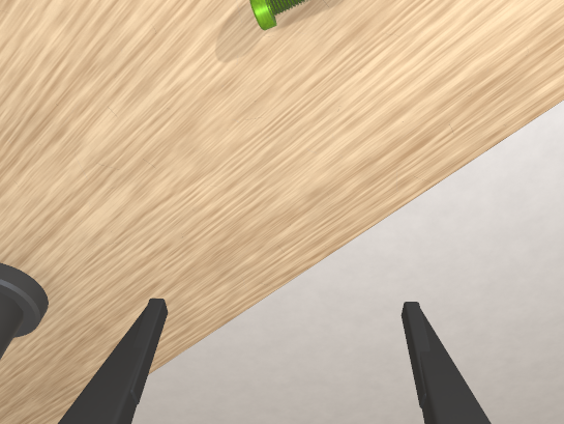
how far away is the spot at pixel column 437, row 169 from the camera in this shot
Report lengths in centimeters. Approximately 35.8 centimeters
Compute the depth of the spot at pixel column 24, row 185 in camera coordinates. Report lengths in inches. Approximately 14.8 inches
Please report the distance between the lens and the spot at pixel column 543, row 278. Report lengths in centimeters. Approximately 131.9 centimeters
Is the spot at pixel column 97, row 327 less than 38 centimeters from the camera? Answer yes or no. No
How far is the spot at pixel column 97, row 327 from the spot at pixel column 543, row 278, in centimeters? Approximately 130.9 centimeters
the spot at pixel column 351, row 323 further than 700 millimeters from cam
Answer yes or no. Yes
